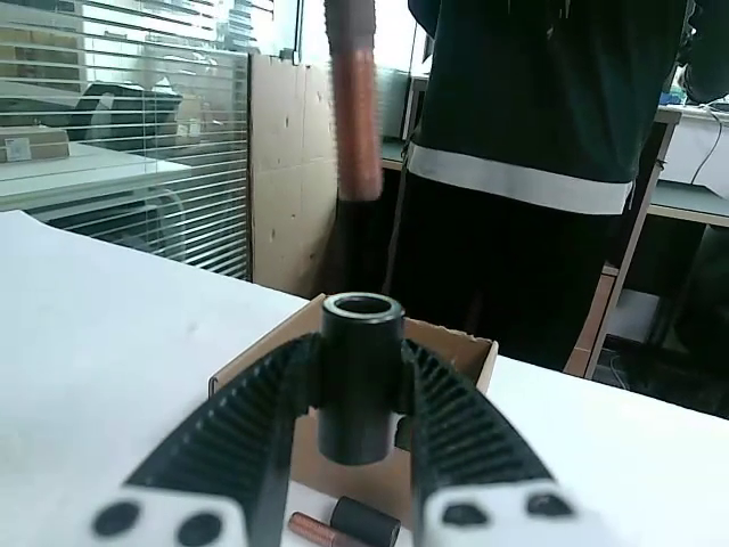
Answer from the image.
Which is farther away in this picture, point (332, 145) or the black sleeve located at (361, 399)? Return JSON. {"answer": "point (332, 145)"}
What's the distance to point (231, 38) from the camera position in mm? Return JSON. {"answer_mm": 1101}
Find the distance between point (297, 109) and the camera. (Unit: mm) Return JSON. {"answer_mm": 1309}
